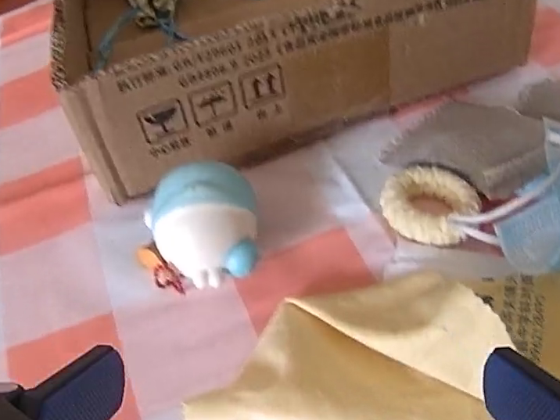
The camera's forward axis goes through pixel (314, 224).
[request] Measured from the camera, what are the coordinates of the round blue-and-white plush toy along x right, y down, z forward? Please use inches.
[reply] [-1.6, -0.1, 9.1]
